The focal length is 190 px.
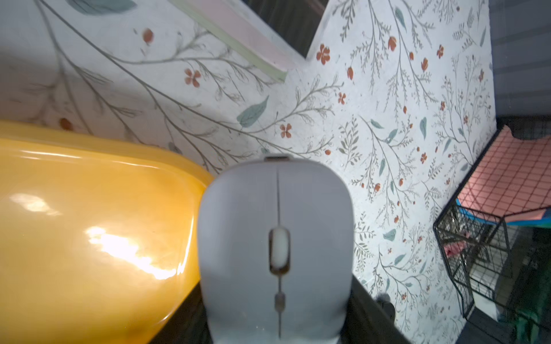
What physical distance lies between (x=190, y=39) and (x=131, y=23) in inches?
1.34

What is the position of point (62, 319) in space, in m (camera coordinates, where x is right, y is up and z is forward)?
(-0.143, -0.093, 0.129)

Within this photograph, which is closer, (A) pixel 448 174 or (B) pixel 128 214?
(B) pixel 128 214

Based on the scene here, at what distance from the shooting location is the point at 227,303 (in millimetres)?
61

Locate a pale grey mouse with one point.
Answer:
(276, 237)

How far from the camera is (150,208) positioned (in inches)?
5.41

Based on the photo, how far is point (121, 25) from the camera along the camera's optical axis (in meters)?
0.121

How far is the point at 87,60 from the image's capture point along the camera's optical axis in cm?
11.7

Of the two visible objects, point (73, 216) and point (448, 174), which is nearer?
point (73, 216)

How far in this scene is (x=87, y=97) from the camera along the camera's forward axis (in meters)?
0.120

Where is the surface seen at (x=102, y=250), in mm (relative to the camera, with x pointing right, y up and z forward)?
(-117, -49, 130)

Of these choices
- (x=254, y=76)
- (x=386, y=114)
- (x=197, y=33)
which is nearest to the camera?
(x=197, y=33)

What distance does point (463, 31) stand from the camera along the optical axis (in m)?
0.292

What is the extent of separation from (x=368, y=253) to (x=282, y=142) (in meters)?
0.213

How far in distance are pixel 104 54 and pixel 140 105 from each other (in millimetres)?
31

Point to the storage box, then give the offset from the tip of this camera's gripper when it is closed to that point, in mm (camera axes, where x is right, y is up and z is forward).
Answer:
(90, 223), offset (-119, 19, 29)

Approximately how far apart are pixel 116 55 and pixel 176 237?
0.401ft

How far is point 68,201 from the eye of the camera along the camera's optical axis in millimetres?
118

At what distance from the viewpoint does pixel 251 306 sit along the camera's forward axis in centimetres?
6.2
